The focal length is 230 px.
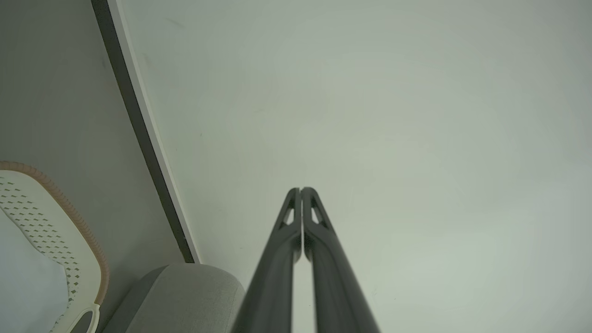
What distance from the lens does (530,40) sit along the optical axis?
0.495m

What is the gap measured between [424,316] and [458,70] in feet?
3.785

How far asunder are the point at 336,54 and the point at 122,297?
87.0 cm

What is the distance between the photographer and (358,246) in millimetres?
876

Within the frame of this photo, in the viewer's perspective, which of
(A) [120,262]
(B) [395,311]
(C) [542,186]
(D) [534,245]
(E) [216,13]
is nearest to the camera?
(E) [216,13]

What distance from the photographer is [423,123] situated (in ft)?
2.023

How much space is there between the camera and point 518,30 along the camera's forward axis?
487mm

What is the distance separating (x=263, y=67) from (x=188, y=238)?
69.6 cm

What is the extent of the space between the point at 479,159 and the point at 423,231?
0.308 m

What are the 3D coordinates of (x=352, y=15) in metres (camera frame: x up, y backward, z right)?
(0.364, -0.499, 0.125)

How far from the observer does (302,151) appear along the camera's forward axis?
2.222ft

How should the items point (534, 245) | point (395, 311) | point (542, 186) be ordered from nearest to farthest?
point (542, 186) < point (534, 245) < point (395, 311)

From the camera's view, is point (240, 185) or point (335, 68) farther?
point (240, 185)

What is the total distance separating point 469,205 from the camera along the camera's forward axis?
0.744m

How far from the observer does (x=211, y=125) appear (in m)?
0.644

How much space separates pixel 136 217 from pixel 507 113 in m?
1.094

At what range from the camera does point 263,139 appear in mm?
662

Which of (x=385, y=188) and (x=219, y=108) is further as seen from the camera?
(x=385, y=188)

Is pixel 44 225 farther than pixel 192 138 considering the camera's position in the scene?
No

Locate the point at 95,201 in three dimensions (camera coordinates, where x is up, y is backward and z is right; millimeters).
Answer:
(-61, -537, -493)

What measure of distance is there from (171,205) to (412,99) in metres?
0.832

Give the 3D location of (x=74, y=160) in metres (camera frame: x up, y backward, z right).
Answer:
(0.035, -0.479, -0.492)

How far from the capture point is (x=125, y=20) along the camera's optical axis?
1.674 feet
